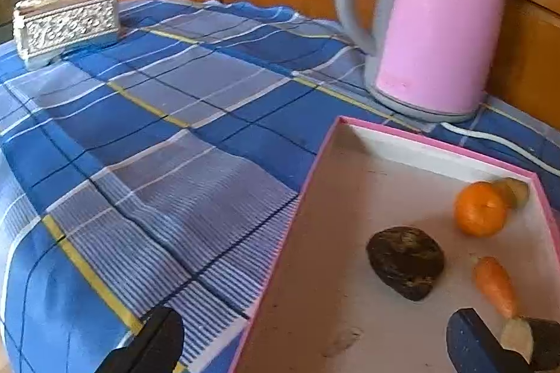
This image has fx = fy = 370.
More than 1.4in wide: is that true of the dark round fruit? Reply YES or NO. YES.
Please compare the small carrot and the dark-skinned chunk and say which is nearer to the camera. The dark-skinned chunk.
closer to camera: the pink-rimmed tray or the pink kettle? The pink-rimmed tray.
